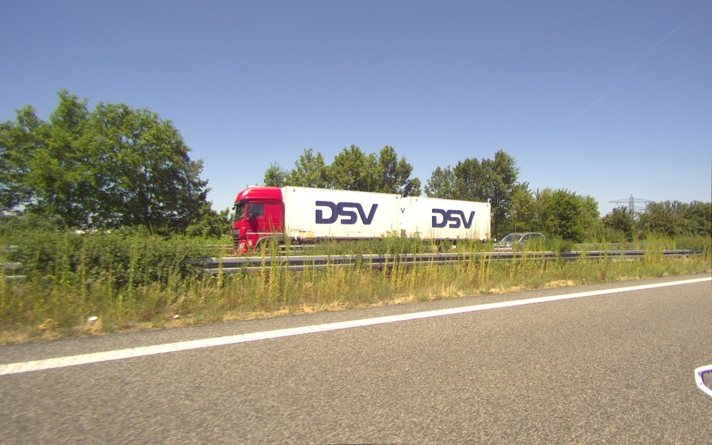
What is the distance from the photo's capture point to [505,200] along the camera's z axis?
43300 mm

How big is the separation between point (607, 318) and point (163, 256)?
25.6 feet

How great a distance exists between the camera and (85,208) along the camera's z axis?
79.4ft

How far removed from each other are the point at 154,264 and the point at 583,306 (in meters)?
7.91

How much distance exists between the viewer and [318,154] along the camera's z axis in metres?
34.2

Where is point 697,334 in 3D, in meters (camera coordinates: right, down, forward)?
(5.05, 1.57, 5.44)

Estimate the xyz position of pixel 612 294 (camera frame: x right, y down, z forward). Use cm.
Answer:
(595, 156, 855)

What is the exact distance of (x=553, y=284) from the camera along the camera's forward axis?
988 cm

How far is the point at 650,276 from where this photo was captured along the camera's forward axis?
1221 cm

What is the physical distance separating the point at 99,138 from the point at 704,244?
3592cm

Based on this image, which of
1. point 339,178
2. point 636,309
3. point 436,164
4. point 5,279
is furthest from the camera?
point 436,164

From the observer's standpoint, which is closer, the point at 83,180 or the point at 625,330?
the point at 625,330

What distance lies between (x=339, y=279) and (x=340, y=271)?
0.28m

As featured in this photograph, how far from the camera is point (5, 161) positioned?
24.9m

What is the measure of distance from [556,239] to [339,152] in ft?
80.8

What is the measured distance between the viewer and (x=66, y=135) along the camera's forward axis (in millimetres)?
24371

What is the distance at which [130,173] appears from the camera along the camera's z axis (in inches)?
1005

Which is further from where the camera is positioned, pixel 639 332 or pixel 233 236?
pixel 233 236

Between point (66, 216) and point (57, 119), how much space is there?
6.46 metres

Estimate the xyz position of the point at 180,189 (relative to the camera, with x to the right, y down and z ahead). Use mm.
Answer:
(-13268, -2550, 27227)

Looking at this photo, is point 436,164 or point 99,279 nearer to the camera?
point 99,279

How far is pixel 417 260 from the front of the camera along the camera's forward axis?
30.0 feet

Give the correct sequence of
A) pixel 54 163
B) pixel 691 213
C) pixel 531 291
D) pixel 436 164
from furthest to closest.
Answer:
pixel 691 213
pixel 436 164
pixel 54 163
pixel 531 291
